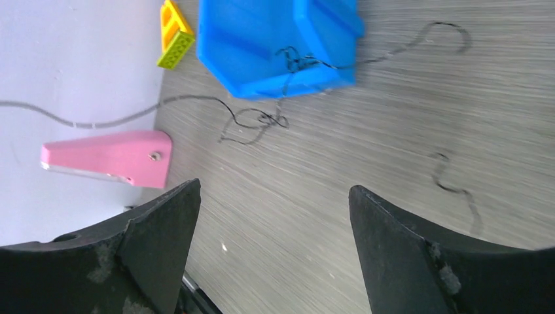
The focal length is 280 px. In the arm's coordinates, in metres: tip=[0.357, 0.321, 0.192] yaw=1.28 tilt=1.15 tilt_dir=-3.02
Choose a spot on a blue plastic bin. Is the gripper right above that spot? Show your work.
Blue plastic bin: pixel (247, 27)
Where the gripper would land: (396, 189)
Error right in the image ≈ -0.157 m
Error up in the image ≈ 0.206 m
Image right, in the arm's axes = (cos(yaw), sin(yaw)) = (cos(1.28), sin(1.28)) = (0.287, 0.958)
Image up, in the arm's axes = (-sin(yaw), cos(yaw)) = (-0.958, 0.287)
Move = error right · image right + error up · image up = -0.157 · (0.287, 0.958) + 0.206 · (-0.958, 0.287) = (-0.242, -0.091) m
Target = tip + move = (0.357, 0.321) + (-0.242, -0.091) = (0.115, 0.230) m
Distance to move = √((-0.242)² + (-0.091)²) = 0.259 m
Lined up (within 0.02 m)? 0.259 ≥ 0.02, so no
